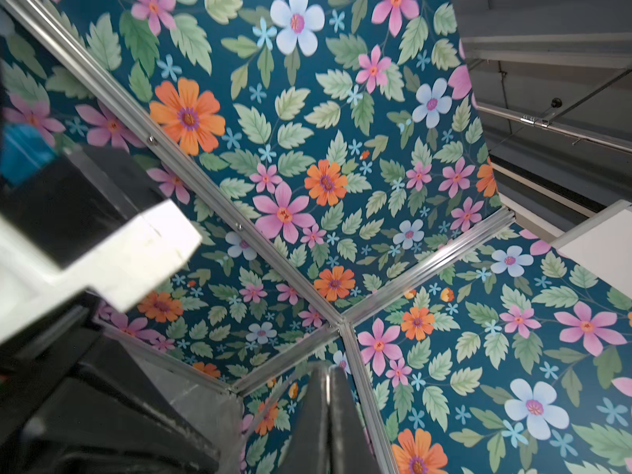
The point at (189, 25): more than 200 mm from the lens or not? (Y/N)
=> Y
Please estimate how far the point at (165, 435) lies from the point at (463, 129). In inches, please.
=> around 26.7 in
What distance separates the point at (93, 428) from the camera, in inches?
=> around 4.0 in
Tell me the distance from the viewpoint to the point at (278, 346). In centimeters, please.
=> around 85.1 cm
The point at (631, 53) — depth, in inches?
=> around 58.8 in
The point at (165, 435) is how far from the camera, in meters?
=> around 0.118 m
